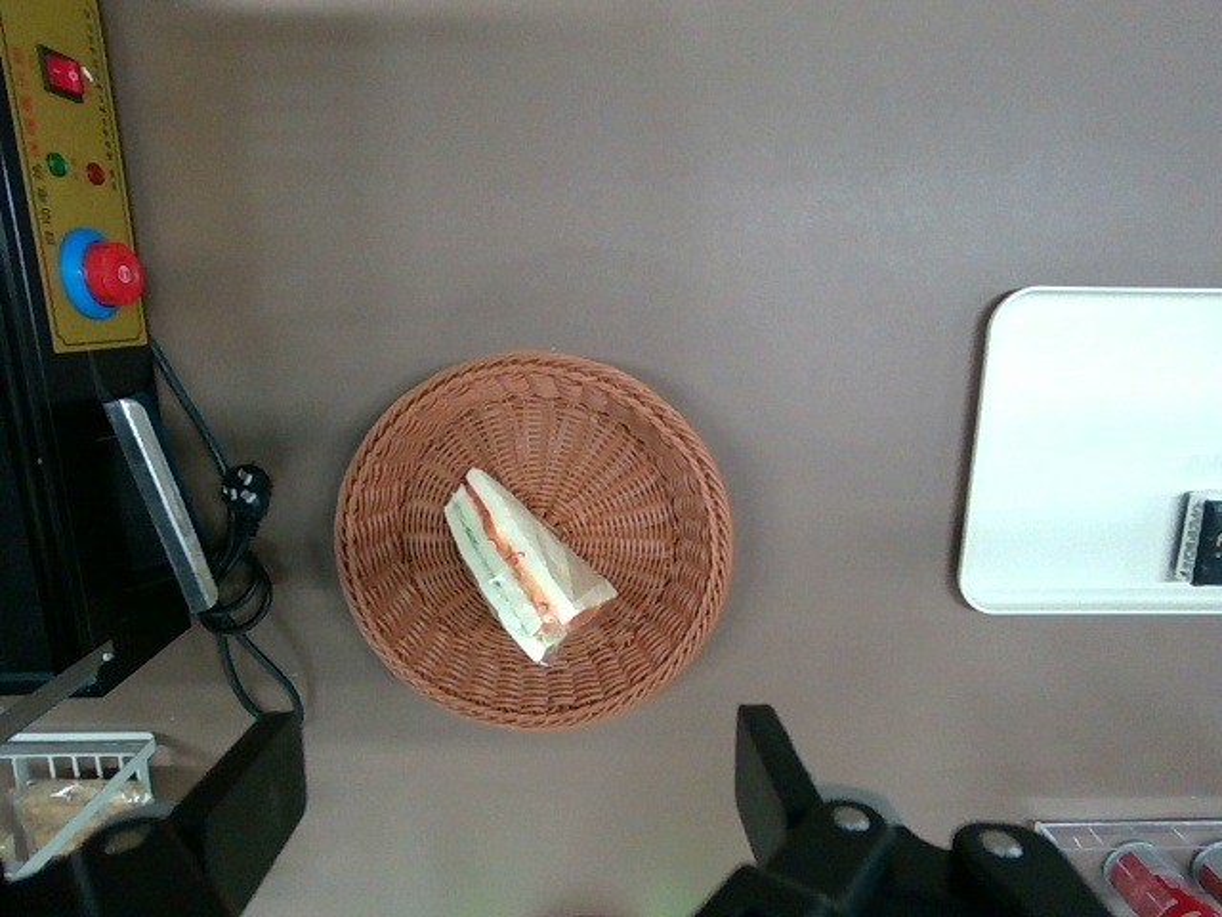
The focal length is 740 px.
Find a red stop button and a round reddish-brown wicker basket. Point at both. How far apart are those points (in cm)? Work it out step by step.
Red stop button: pixel (100, 276), depth ≈ 48.0 cm
Round reddish-brown wicker basket: pixel (650, 459), depth ≈ 57.3 cm
Offset across the image ≈ 38.2 cm
Depth offset = 57.3 − 48.0 = 9.3 cm
Distance = √(offset across the image² + depth offset²) = √(38.2² + 9.3²) = 39.3 cm
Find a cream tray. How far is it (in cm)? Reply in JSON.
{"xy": [1087, 440], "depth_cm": 58.9}
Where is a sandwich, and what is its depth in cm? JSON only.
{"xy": [526, 570], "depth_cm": 50.3}
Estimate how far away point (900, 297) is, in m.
0.565
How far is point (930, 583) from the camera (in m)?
0.619
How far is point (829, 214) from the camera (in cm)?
55.1
